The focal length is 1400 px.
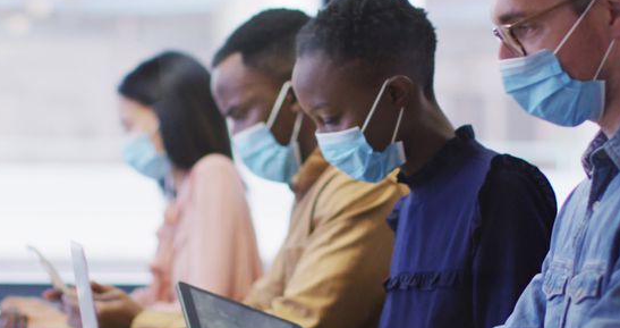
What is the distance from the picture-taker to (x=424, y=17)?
8.54ft

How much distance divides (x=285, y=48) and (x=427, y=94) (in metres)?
0.81

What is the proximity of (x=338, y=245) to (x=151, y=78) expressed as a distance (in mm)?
1794

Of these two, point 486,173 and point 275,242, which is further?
point 275,242

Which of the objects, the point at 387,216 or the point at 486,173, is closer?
the point at 486,173

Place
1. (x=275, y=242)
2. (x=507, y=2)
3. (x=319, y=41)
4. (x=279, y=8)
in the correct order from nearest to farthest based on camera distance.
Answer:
(x=507, y=2) → (x=319, y=41) → (x=279, y=8) → (x=275, y=242)

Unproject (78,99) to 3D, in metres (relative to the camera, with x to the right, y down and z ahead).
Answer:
(-0.79, -0.22, 4.80)

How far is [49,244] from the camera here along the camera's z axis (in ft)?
15.6

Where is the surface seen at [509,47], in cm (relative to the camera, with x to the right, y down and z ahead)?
(27, -16, 190)

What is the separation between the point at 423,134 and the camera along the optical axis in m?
2.46

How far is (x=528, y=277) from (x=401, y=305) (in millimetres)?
302

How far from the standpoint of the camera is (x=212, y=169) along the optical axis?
11.8 ft

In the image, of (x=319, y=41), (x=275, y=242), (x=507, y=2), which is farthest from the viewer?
(x=275, y=242)

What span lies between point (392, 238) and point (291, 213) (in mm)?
372

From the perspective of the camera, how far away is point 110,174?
4764 millimetres

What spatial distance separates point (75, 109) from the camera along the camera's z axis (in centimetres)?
480

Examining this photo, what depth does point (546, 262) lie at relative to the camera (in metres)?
1.87

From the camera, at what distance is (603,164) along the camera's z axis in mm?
1722

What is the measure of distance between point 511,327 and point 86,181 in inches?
119

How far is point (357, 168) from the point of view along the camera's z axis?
2524 millimetres

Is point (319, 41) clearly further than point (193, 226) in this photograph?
No

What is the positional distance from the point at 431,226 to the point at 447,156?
0.14 meters

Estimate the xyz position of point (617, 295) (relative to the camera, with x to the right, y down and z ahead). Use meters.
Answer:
(0.33, 0.14, 1.50)
